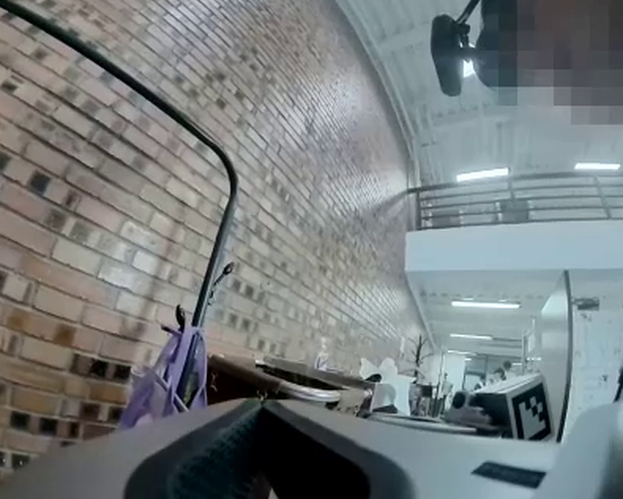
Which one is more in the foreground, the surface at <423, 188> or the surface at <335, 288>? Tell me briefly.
The surface at <335, 288>, by the look of it.
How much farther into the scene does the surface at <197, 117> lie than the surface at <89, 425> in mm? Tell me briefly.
About 406 millimeters further away.
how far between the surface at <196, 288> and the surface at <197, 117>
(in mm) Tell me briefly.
Straight line: 605 millimeters.
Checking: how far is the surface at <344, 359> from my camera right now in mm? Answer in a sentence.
I'd say 1623 millimeters.
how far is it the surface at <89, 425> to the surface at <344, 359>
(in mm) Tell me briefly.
Somewhere around 1557 millimeters.
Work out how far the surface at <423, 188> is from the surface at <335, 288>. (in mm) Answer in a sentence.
The distance is about 3472 millimeters.
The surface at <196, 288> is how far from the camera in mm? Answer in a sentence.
The depth is 687 millimeters.
